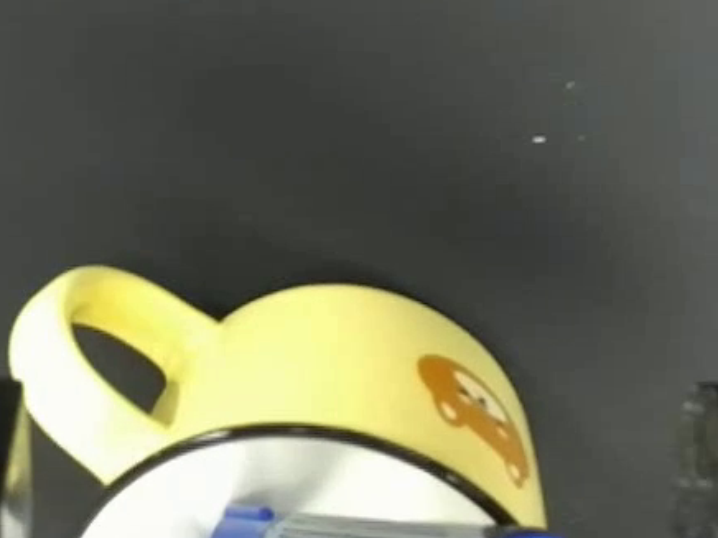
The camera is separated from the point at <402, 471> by 20.7 cm.
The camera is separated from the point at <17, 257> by 29.3 cm.
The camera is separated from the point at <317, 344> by 24.4 cm.
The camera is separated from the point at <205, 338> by 26.9 cm.
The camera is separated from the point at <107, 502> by 20.9 cm.
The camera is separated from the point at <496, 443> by 23.9 cm.
